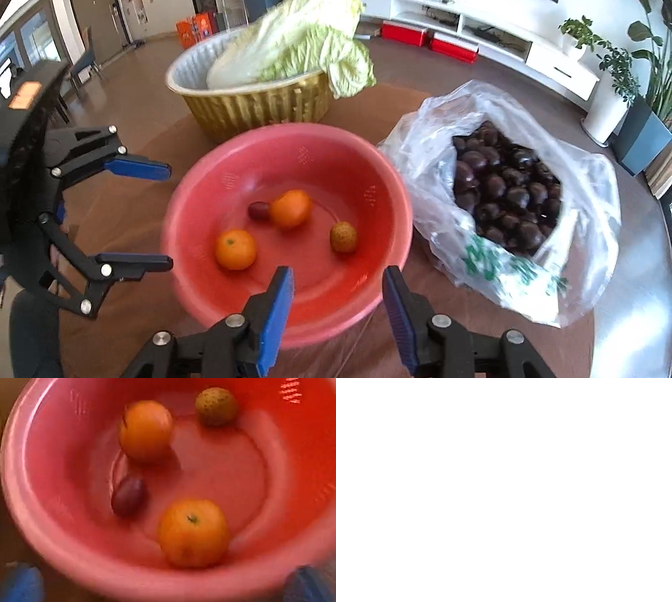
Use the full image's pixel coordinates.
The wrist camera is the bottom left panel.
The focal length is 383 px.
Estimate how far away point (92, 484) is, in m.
0.23
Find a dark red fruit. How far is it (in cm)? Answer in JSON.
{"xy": [130, 496], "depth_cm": 21.5}
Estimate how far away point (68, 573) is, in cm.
14.5
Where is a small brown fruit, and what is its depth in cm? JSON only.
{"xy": [216, 406], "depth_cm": 24.3}
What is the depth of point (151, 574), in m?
0.14
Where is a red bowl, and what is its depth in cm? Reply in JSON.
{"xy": [324, 421], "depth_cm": 20.5}
